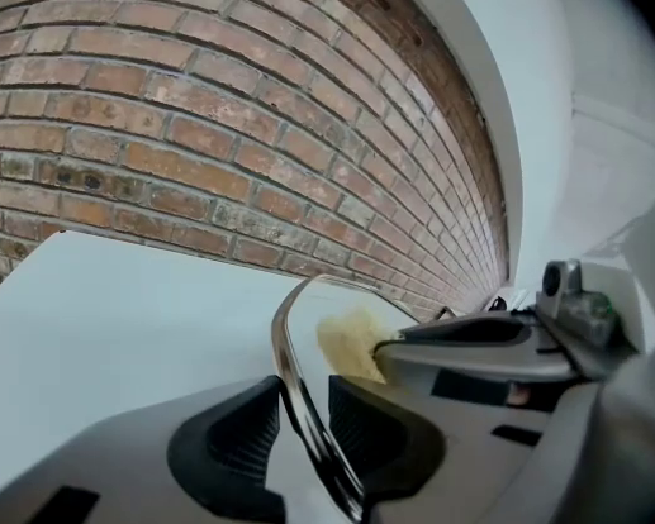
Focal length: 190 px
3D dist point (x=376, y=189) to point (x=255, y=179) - 30 cm.
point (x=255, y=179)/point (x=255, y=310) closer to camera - Point (x=255, y=310).
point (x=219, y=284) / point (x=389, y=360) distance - 22 cm.
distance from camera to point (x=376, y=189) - 48 cm.
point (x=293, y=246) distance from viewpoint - 45 cm.
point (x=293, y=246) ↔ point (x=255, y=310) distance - 24 cm.
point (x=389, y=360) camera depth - 10 cm.
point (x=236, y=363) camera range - 15 cm.
